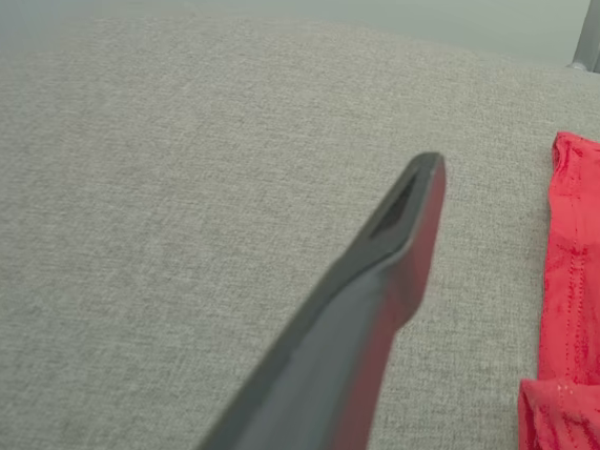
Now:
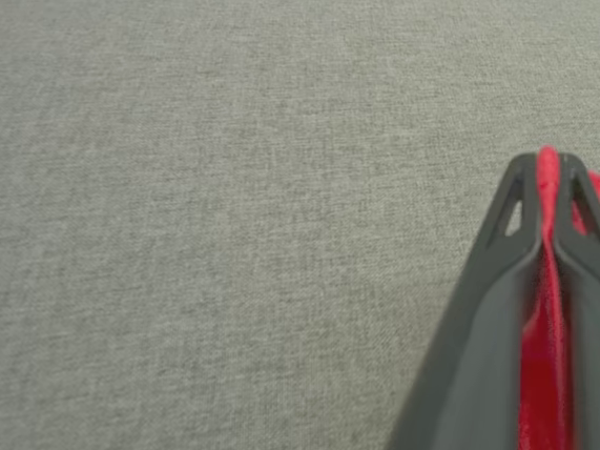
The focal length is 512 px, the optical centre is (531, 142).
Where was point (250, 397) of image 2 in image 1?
[473, 194]
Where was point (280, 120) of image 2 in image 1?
[485, 104]
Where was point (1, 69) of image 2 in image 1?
[348, 57]
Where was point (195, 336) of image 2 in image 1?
[449, 169]
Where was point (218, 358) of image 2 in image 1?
[459, 178]
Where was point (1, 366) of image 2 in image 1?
[365, 158]
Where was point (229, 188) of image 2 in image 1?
[462, 124]
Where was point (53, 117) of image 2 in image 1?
[377, 80]
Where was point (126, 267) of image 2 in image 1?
[417, 139]
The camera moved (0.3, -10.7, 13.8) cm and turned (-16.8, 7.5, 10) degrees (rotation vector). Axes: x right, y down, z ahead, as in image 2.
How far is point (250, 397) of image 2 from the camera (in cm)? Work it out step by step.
Match in image 1: (473, 194)
Lens distortion: too large to triangulate
Depth ~ 12.6 cm
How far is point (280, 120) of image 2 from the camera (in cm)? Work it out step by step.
Match in image 1: (485, 104)
Lens distortion: small
Without the rotation = (485, 104) rotated by (16.8, -7.5, -10) degrees = (390, -41)
Shift in y = -41 - 120 = -161 px
Pixels from centre = -41 - 142 = -183 px
Depth = (focal length * move down - pixels from centre * move ahead) / shift = (512 * (-10.7) - (-183) * 13.8) / (-161) = (-5478.4 - (-2525.4)) / (-161) = -2953 / (-161) = 18.3 cm
